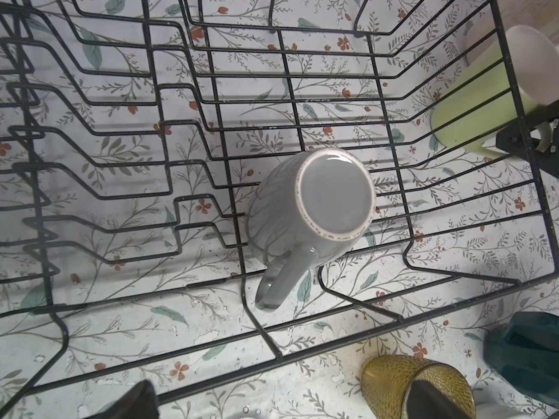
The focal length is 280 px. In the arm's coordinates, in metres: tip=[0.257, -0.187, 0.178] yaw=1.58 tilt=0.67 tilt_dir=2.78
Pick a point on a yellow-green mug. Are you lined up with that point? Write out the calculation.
Yellow-green mug: pixel (540, 69)
Where the gripper would land, going straight down: (240, 325)
Offset right in the picture ≈ 0.288 m
Offset up in the picture ≈ 0.237 m
Picture right, in the arm's axes = (cos(yaw), sin(yaw)) = (cos(1.58), sin(1.58)) = (-0.009, 1.000)
Picture up, in the arm's axes = (-sin(yaw), cos(yaw)) = (-1.000, -0.009)
Move = offset right × picture right + offset up × picture up = 0.288 × (-0.009, 1.000) + 0.237 × (-1.000, -0.009) = (-0.240, 0.286) m
New position = tip + move = (0.257, -0.187) + (-0.240, 0.286) = (0.017, 0.099) m
Length of the move = √((-0.240)² + 0.286²) = 0.373 m
Lined up (within 0.02 m)? 0.373 ≥ 0.02, so no
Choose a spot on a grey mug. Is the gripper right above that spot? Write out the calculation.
Grey mug: pixel (313, 204)
Where the gripper would land, going straight down: (240, 325)
Offset right in the picture ≈ 0.026 m
Offset up in the picture ≈ 0.077 m
Picture right, in the arm's axes = (cos(yaw), sin(yaw)) = (cos(1.58), sin(1.58)) = (-0.009, 1.000)
Picture up, in the arm's axes = (-sin(yaw), cos(yaw)) = (-1.000, -0.009)
Move = offset right × picture right + offset up × picture up = 0.026 × (-0.009, 1.000) + 0.077 × (-1.000, -0.009) = (-0.077, 0.025) m
New position = tip + move = (0.257, -0.187) + (-0.077, 0.025) = (0.180, -0.162) m
Length of the move = √((-0.077)² + 0.025²) = 0.081 m
Lined up (within 0.02 m)? 0.081 ≥ 0.02, so no
